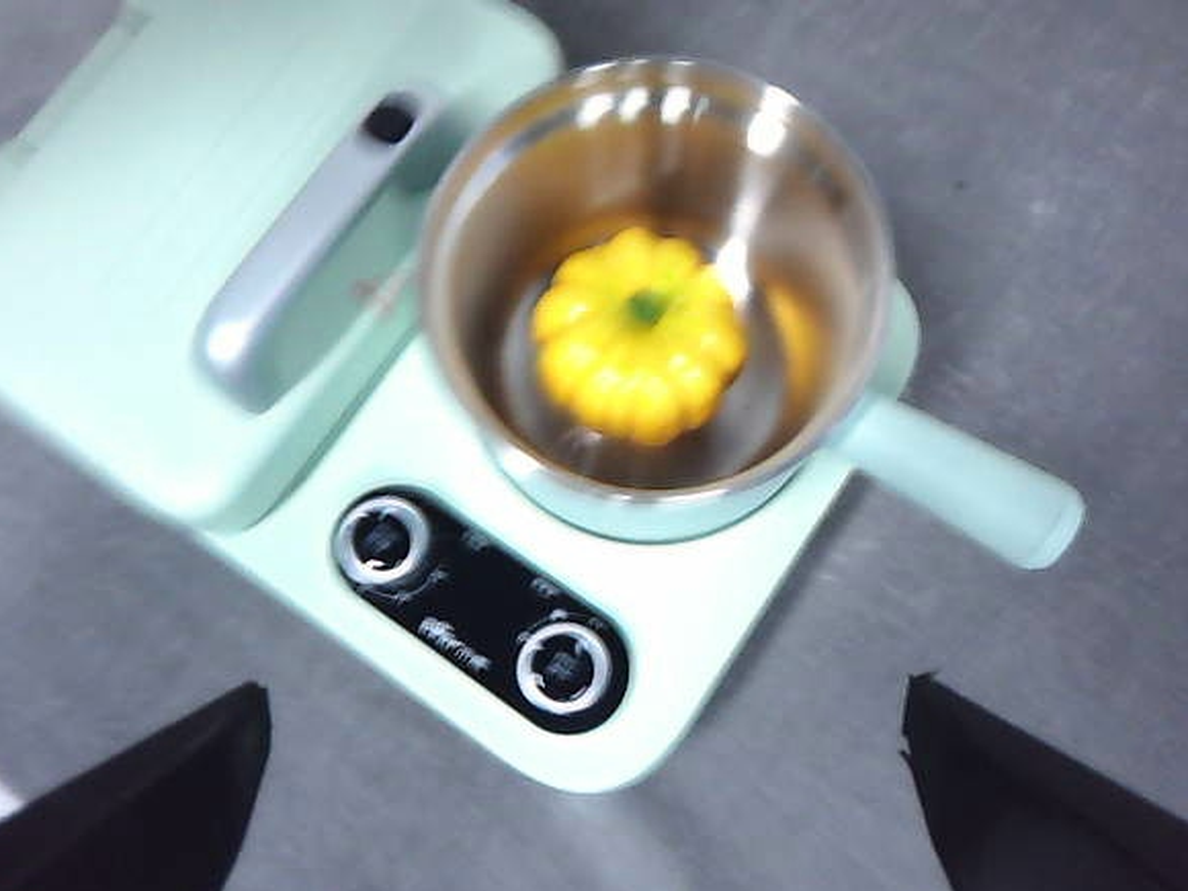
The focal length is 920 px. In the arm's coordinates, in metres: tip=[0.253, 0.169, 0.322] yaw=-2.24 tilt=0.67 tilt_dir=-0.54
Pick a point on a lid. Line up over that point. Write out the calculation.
Lid: at (99, 234)
Going straight down, the gripper lands at: (641, 751)
Error right in the picture ≈ -0.216 m
Error up in the picture ≈ 0.196 m
Picture right, in the arm's axes = (cos(yaw), sin(yaw)) = (cos(-2.24), sin(-2.24)) = (-0.620, -0.784)
Picture up, in the arm's axes = (-sin(yaw), cos(yaw)) = (0.784, -0.620)
Move = error right × picture right + error up × picture up = -0.216 × (-0.620, -0.784) + 0.196 × (0.784, -0.620) = (0.288, 0.048) m
New position = tip + move = (0.253, 0.169) + (0.288, 0.048) = (0.541, 0.217) m
Distance to move = √(0.288² + 0.048²) = 0.292 m
Lined up already (within 0.02 m)? 0.292 ≥ 0.02, so no
